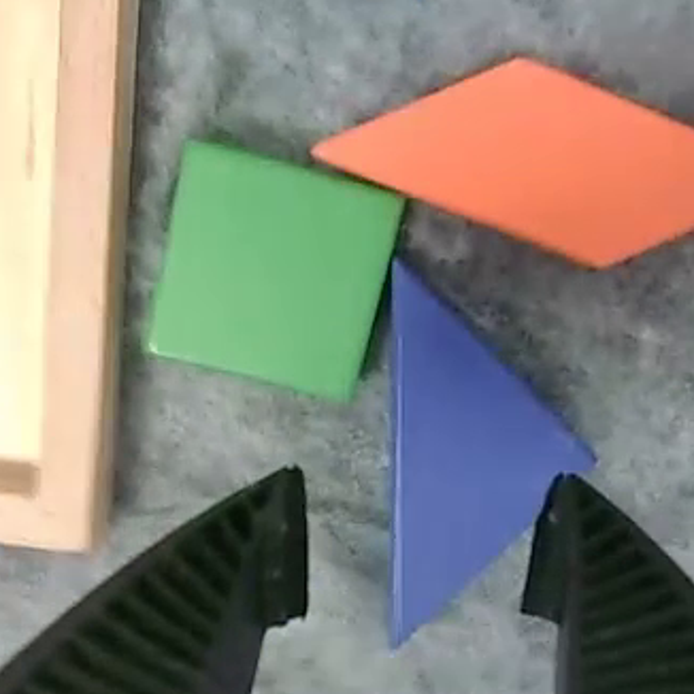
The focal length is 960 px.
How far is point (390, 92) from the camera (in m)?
0.157
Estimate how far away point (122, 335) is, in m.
0.168
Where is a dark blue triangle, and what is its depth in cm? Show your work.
Location: (458, 418)
Endpoints: (390, 451), (588, 451)
Apparent span = 588 - 390 = 198 px
Actual span: about 3.3 cm
Depth = focal length * actual span / apparent span = 960 * 3.3 / 198 = 16.0 cm
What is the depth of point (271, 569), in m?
0.115
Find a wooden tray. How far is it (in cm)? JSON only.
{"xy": [101, 160], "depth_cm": 15.3}
